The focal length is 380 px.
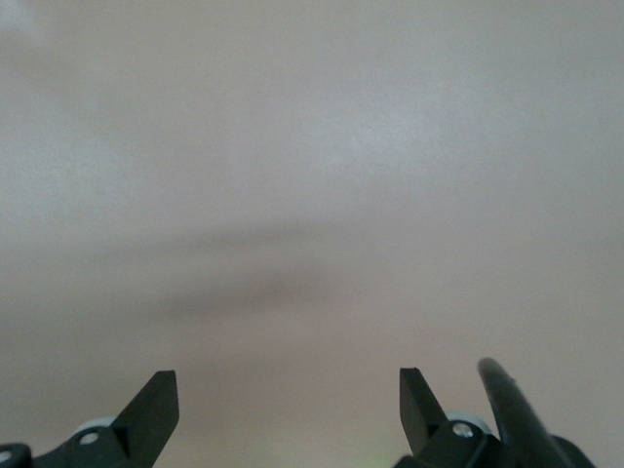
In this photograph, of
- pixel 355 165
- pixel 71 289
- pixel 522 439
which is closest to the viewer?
pixel 522 439

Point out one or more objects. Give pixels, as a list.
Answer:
- black cable (512, 405)

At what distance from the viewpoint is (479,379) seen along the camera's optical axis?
64.8cm

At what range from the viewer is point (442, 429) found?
10.7cm

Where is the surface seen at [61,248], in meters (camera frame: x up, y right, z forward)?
(-0.021, -0.427, 0.632)

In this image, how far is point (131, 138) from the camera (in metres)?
0.603

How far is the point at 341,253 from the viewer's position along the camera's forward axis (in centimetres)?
62.1

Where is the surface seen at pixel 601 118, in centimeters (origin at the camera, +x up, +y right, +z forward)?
(18.1, 44.3, 57.7)

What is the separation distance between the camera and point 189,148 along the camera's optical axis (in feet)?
1.978

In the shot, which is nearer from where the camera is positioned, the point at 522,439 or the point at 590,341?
the point at 522,439

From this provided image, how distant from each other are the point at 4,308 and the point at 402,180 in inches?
28.08

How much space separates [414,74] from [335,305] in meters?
0.388

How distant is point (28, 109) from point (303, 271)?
51.2 centimetres

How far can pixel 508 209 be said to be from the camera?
60.3 centimetres

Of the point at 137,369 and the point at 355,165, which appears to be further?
the point at 137,369

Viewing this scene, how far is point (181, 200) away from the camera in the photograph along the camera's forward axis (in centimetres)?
61.6

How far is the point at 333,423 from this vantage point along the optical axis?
0.668 metres

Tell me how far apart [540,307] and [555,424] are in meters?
0.219
